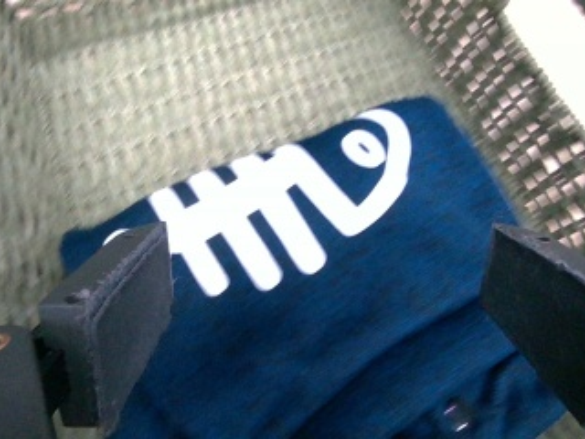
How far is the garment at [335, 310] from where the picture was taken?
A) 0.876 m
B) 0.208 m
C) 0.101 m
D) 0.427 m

B

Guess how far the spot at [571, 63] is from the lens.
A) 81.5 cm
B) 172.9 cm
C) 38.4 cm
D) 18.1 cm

D

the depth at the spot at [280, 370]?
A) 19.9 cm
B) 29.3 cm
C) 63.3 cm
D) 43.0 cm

A

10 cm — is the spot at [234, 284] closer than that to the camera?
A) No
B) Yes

A

